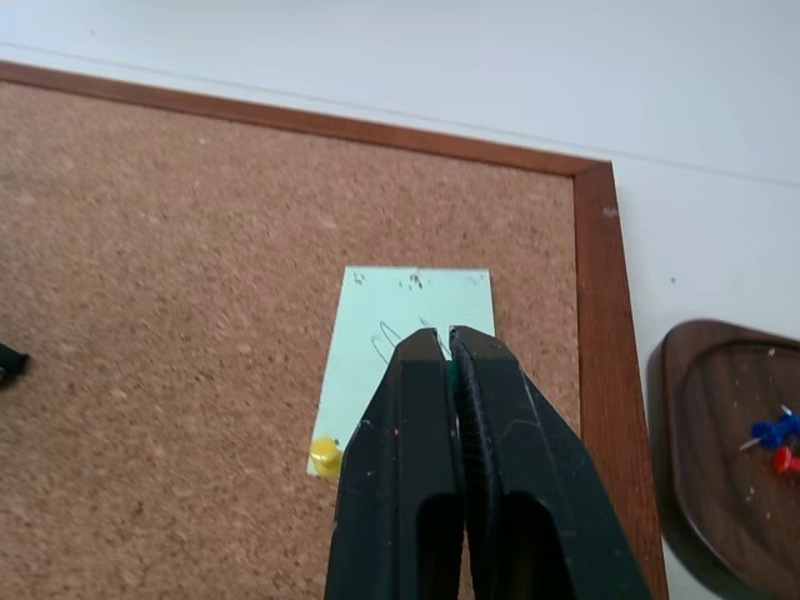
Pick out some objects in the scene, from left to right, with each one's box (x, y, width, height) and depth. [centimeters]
- cork board: [0, 84, 580, 515], 16.8 cm
- yellow pushpin: [310, 436, 32, 43], 12.4 cm
- light green paper note: [312, 266, 183, 184], 16.5 cm
- dark wooden tray: [661, 321, 139, 278], 15.6 cm
- blue pushpin: [740, 405, 60, 46], 13.9 cm
- red pushpin: [772, 446, 28, 26], 13.4 cm

